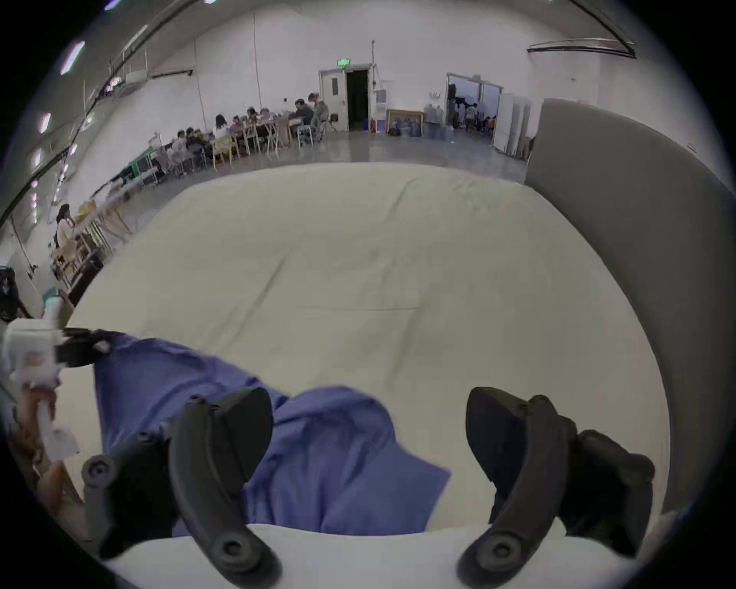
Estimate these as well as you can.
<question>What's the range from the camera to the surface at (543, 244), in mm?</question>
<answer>Depth: 456 millimetres.</answer>
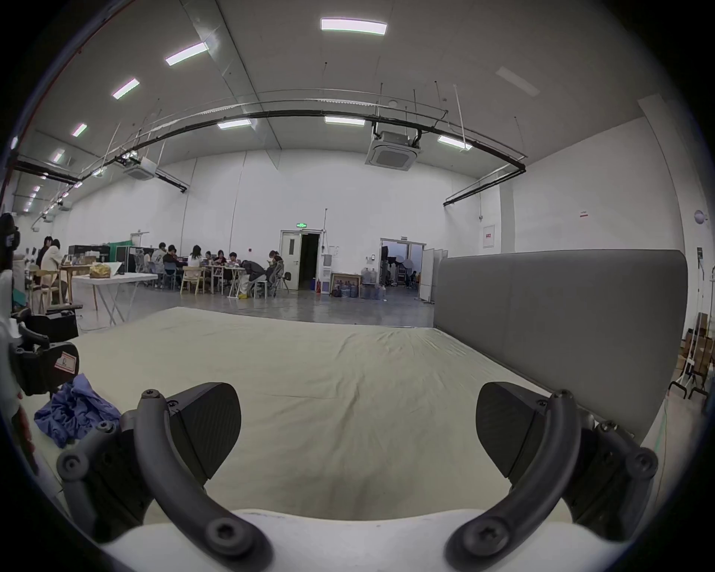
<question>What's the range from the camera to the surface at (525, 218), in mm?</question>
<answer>Depth: 6053 millimetres.</answer>
